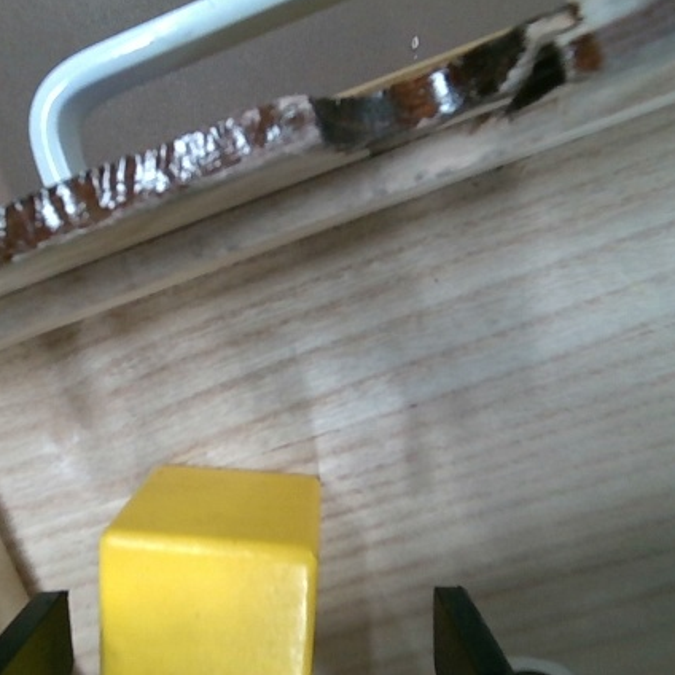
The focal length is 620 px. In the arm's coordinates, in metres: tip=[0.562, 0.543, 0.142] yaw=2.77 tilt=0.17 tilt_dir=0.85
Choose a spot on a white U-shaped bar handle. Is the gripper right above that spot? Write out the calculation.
White U-shaped bar handle: at (223, 18)
Going straight down, the gripper lands at: (253, 599)
Offset right in the picture ≈ -0.004 m
Offset up in the picture ≈ 0.139 m
Picture right, in the arm's axes = (cos(yaw), sin(yaw)) = (cos(2.77), sin(2.77)) = (-0.932, 0.363)
Picture up, in the arm's axes = (-sin(yaw), cos(yaw)) = (-0.363, -0.932)
Move = offset right × picture right + offset up × picture up = -0.004 × (-0.932, 0.363) + 0.139 × (-0.363, -0.932) = (-0.047, -0.131) m
New position = tip + move = (0.562, 0.543) + (-0.047, -0.131) = (0.515, 0.412) m
Distance to move = √((-0.047)² + (-0.131)²) = 0.139 m
Lined up (within 0.02 m)? 0.139 ≥ 0.02, so no
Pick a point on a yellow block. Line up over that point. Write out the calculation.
Yellow block: at (210, 551)
Going straight down, the gripper lands at: (253, 599)
Offset right in the picture ≈ -0.007 m
Offset up in the picture ≈ 0.028 m
Picture right, in the arm's axes = (cos(yaw), sin(yaw)) = (cos(2.77), sin(2.77)) = (-0.932, 0.363)
Picture up, in the arm's axes = (-sin(yaw), cos(yaw)) = (-0.363, -0.932)
Move = offset right × picture right + offset up × picture up = -0.007 × (-0.932, 0.363) + 0.028 × (-0.363, -0.932) = (-0.004, -0.029) m
New position = tip + move = (0.562, 0.543) + (-0.004, -0.029) = (0.558, 0.514) m
Distance to move = √((-0.004)² + (-0.029)²) = 0.029 m
Lined up already (within 0.02 m)? 0.029 ≥ 0.02, so no
